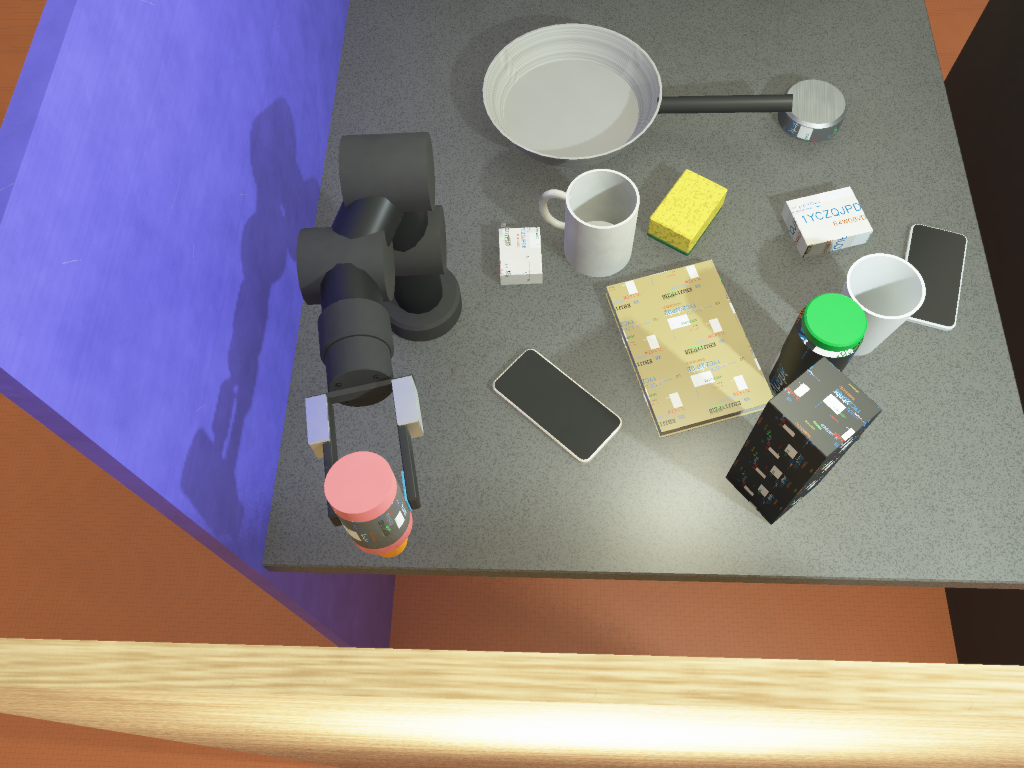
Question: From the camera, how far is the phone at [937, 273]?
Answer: About 1.071 m.

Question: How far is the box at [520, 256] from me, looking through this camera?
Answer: 1.083 m or so.

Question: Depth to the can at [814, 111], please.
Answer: About 1.152 m from the camera.

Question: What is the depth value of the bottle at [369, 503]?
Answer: The camera is 0.648 m from the bottle at [369, 503].

